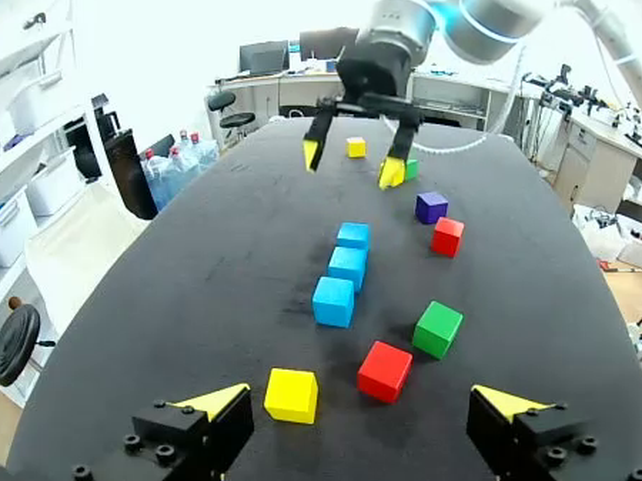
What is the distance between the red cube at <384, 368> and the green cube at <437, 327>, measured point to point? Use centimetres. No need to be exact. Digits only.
6

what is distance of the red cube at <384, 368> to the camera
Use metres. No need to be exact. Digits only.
0.21

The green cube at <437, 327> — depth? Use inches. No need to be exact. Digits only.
9

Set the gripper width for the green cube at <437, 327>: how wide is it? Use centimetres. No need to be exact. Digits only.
3

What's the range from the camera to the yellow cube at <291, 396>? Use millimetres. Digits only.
188

